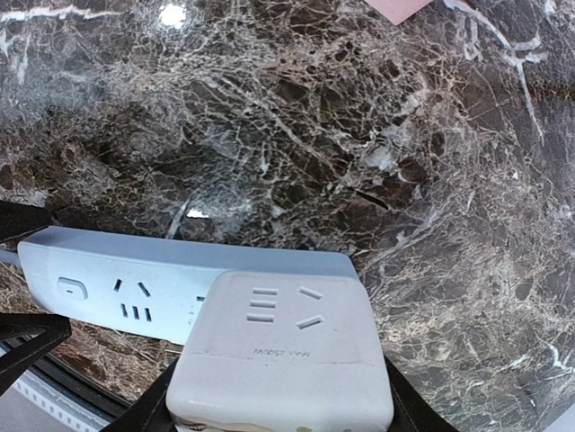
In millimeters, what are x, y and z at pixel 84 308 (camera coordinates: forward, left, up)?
(129, 98, -46)

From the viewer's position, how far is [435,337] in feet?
0.531

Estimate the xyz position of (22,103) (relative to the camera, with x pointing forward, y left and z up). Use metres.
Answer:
(0.121, 0.142, 0.063)

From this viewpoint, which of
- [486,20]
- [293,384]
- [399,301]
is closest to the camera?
[293,384]

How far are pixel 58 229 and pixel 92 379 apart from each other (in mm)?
141

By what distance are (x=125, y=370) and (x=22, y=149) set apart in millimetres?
160

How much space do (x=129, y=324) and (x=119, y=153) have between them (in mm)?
82

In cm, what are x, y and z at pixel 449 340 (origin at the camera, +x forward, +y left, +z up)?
(16.3, -10.7, -7.8)

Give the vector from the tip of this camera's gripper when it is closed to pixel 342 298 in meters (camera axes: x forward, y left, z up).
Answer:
(0.002, -0.020, 0.026)

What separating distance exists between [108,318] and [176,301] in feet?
0.140

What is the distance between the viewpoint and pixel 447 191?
13.1cm

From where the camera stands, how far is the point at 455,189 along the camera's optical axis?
131 mm

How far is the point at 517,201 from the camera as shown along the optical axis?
0.131 metres

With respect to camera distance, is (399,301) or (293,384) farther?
(399,301)

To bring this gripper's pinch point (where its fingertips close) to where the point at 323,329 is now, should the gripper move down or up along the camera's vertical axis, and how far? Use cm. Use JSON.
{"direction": "up", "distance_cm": 2.0}

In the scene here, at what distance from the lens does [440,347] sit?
0.165m

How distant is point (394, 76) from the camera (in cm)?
11.5

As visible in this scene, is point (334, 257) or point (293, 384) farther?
point (334, 257)

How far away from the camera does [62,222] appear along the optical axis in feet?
0.473

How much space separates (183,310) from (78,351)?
134mm

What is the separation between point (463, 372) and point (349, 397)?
0.174 metres

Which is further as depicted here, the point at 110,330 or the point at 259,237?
the point at 110,330

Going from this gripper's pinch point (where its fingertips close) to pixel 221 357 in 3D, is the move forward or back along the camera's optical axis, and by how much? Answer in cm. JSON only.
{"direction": "back", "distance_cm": 2.2}

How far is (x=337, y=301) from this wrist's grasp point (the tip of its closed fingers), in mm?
31

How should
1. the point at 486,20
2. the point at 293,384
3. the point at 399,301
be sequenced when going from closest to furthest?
the point at 293,384 < the point at 486,20 < the point at 399,301

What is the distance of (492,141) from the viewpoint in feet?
0.399

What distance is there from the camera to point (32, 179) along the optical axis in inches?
5.35
